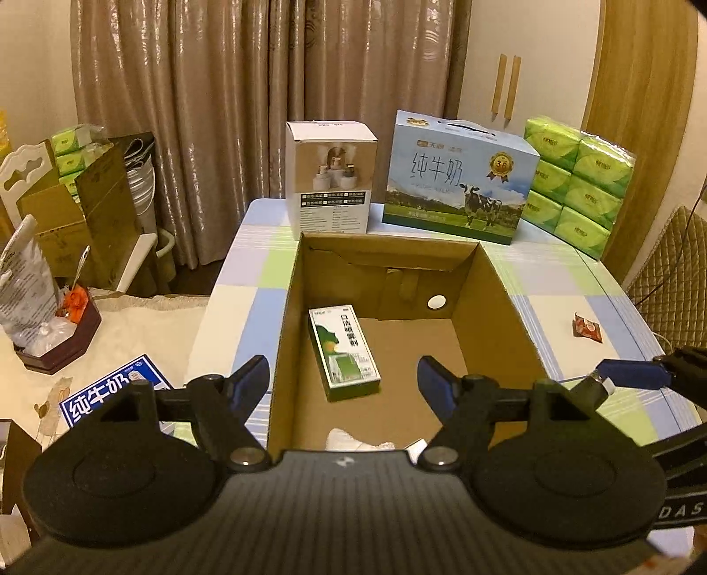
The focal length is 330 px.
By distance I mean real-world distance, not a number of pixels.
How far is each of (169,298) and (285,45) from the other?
104.6cm

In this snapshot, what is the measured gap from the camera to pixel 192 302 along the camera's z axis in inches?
31.80

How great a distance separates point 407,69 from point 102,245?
1359 millimetres

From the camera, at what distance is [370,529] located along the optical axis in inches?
1.63

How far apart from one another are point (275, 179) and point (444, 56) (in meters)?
0.954

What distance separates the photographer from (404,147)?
0.536m

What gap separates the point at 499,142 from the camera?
503mm

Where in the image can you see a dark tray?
(61, 341)

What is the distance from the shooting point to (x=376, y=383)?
1.118ft

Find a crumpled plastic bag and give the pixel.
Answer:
[21, 283]

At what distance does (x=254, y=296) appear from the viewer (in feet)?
1.507

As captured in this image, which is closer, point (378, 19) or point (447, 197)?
point (447, 197)

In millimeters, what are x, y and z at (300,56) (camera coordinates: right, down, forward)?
(-178, -910, 1104)

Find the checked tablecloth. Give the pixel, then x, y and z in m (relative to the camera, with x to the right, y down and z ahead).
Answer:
[574, 310], at (0.406, 0.051, 0.478)

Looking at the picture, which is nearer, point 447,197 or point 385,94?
point 447,197

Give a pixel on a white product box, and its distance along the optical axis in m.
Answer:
(328, 177), 0.506 m

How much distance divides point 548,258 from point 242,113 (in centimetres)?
128.6

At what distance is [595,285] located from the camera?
1.762 ft

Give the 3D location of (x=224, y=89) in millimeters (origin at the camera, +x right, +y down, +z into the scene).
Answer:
(-521, -830, 1184)

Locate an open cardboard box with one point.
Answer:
(296, 324)

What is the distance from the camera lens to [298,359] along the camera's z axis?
1.185ft

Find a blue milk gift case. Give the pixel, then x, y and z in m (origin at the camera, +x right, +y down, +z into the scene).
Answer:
[459,182], at (0.209, -0.180, 0.556)

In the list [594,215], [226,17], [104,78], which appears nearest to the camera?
[594,215]
